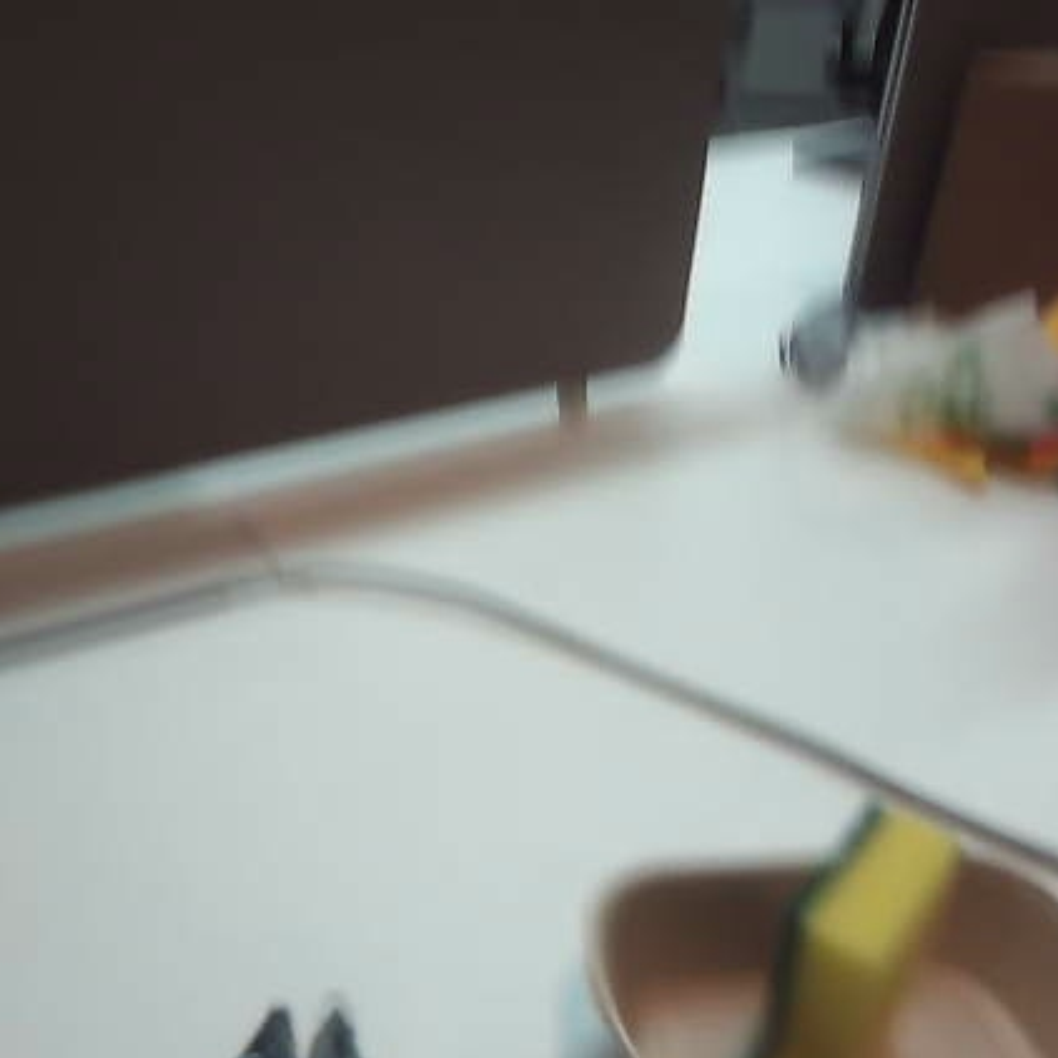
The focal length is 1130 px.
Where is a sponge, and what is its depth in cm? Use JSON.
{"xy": [858, 921], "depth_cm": 35.1}
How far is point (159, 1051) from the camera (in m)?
0.432
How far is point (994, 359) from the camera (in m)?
0.815
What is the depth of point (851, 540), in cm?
76.5
